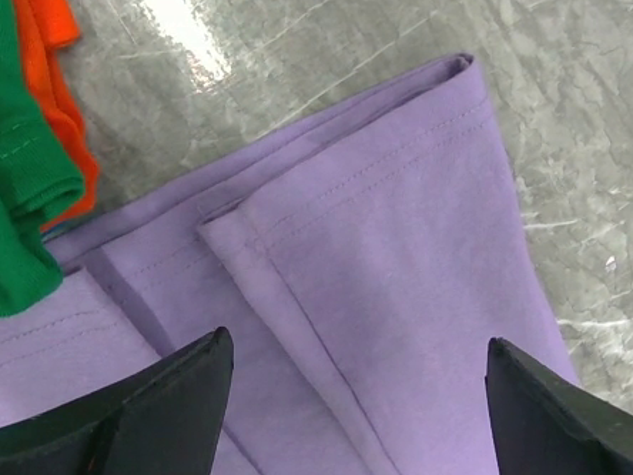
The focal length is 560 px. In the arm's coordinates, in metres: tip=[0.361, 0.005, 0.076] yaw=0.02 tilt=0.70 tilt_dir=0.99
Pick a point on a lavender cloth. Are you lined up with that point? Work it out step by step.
Lavender cloth: pixel (351, 243)
Going straight down, the gripper lands at: (292, 281)
Error right in the image ≈ 0.022 m
Error up in the image ≈ 0.013 m
Image right, in the arm's axes = (cos(yaw), sin(yaw)) = (cos(0.02), sin(0.02)) = (1.000, 0.020)
Image up, in the arm's axes = (-sin(yaw), cos(yaw)) = (-0.020, 1.000)
Move = error right × image right + error up × image up = 0.022 × (1.000, 0.020) + 0.013 × (-0.020, 1.000) = (0.022, 0.013) m
New position = tip + move = (0.361, 0.005) + (0.022, 0.013) = (0.383, 0.018) m
Distance to move = √(0.022² + 0.013²) = 0.026 m
Lined up (within 0.02 m)? 0.026 ≥ 0.02, so no
